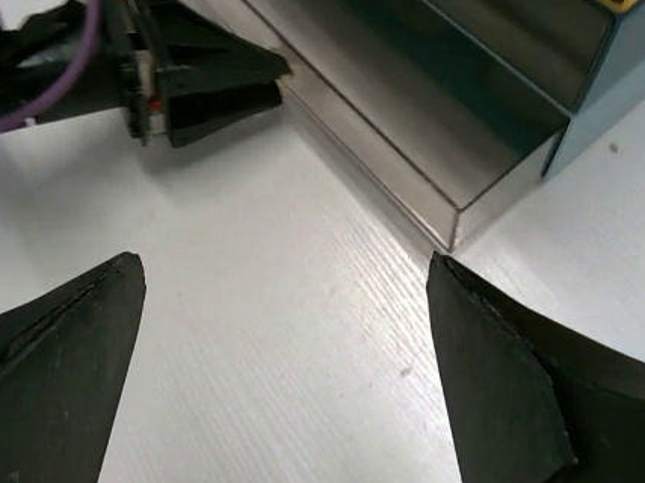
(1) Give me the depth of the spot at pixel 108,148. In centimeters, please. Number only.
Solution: 43.6
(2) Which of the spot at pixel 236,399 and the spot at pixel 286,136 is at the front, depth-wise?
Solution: spot at pixel 236,399
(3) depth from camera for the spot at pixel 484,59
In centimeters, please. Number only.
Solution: 41.2
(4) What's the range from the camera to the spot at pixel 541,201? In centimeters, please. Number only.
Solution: 37.5
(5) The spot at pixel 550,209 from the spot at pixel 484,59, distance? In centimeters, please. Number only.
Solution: 11.9
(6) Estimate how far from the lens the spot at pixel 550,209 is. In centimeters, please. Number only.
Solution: 37.2
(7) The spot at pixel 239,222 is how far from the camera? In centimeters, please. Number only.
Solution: 40.0
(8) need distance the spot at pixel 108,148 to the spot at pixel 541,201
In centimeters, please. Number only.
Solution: 30.8
